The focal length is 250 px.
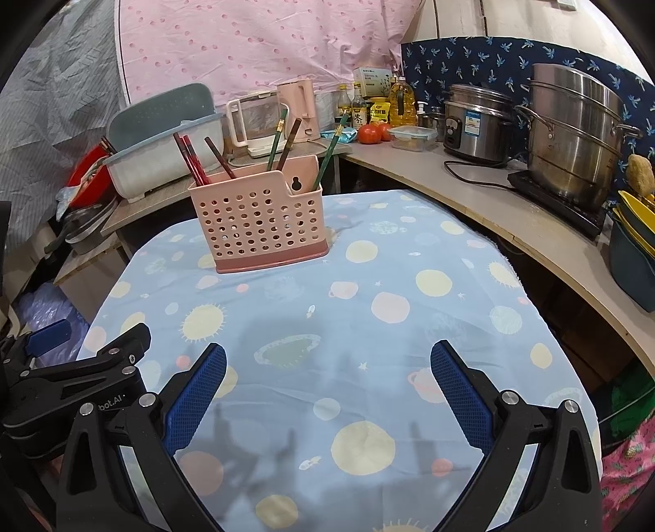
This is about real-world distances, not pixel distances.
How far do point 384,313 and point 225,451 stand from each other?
0.759ft

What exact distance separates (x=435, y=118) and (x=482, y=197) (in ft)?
2.015

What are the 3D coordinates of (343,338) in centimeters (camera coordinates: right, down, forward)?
(1.6, 6.9, 27.4)

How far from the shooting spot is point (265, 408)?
21.5cm

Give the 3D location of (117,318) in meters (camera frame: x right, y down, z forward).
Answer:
(-0.356, 0.073, 0.311)

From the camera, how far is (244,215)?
33.5cm

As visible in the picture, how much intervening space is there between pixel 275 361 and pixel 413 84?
140.0cm

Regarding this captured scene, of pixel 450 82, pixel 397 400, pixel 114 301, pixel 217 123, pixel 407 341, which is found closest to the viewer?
pixel 397 400

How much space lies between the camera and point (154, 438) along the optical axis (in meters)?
0.042

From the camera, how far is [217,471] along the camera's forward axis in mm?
161

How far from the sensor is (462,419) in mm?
66

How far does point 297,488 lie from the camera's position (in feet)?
0.502

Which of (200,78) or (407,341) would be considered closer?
(407,341)

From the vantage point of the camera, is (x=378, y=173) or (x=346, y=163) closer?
(x=378, y=173)

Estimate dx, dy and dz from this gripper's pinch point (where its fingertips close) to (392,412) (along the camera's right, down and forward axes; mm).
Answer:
(57, 88, 74)

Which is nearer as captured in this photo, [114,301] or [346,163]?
[114,301]

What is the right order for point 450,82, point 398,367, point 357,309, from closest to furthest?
point 398,367
point 357,309
point 450,82

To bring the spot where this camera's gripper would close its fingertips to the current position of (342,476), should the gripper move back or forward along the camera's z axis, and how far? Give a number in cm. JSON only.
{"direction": "forward", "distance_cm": 3.1}

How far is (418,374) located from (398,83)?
1.036 m

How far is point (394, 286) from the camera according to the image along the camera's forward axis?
1.083ft

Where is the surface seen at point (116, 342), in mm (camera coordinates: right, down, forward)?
(-121, 38, 103)

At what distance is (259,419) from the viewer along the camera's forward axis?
0.205m

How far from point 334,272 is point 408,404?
0.688 feet

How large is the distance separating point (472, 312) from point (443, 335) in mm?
58

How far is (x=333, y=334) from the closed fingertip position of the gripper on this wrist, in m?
0.153

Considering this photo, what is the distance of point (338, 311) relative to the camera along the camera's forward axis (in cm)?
30.5

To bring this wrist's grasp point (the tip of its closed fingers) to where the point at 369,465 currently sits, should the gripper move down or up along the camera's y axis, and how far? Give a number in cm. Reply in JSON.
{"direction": "down", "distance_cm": 12.1}
